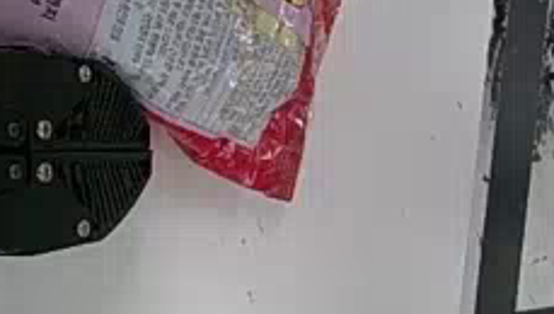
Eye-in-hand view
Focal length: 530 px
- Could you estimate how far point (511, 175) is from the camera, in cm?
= 198.0
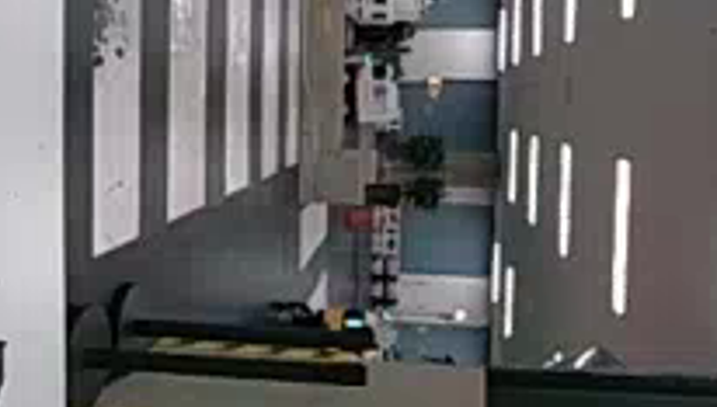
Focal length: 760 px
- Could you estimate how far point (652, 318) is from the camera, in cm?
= 554.1
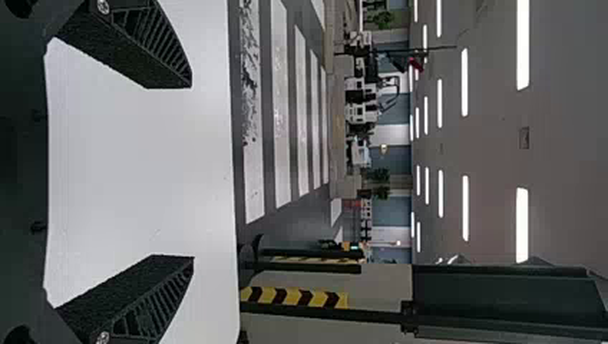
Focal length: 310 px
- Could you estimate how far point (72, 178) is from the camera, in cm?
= 27.8
